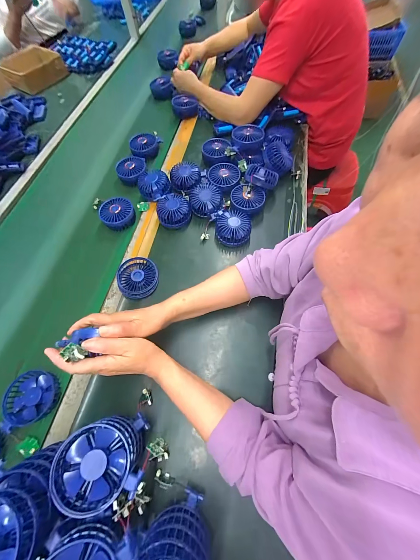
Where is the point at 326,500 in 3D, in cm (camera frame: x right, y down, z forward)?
(9.5, 17.9, 18.1)

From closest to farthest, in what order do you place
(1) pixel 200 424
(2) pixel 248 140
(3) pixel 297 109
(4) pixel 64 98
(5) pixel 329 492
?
(5) pixel 329 492 < (1) pixel 200 424 < (2) pixel 248 140 < (3) pixel 297 109 < (4) pixel 64 98

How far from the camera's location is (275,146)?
0.60 metres

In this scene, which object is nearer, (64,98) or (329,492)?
(329,492)

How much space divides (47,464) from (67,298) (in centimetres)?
45.6

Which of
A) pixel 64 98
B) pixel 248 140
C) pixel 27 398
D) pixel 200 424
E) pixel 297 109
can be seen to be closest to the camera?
pixel 200 424

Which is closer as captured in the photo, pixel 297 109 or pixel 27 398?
pixel 27 398

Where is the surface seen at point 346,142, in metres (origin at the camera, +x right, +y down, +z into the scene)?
(0.479, -0.480, 0.780)

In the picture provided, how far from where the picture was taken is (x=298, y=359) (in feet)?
0.81

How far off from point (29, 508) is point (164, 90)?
1.08 metres

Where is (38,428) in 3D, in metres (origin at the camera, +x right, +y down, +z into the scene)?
(-0.309, 0.268, 0.401)

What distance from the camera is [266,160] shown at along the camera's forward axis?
1.964 feet

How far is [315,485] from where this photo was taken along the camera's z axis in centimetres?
19.3

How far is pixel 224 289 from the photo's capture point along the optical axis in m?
0.41

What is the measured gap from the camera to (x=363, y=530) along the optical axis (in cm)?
15.4

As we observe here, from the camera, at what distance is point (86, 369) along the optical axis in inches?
11.93

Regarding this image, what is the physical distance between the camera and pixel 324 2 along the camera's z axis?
20.26 inches

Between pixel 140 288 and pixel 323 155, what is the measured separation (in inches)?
30.93

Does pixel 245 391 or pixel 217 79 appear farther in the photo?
pixel 217 79

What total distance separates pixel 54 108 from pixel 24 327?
2.653ft

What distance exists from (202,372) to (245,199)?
1.359 ft

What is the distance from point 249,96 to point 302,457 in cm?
82.6

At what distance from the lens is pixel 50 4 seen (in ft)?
3.33
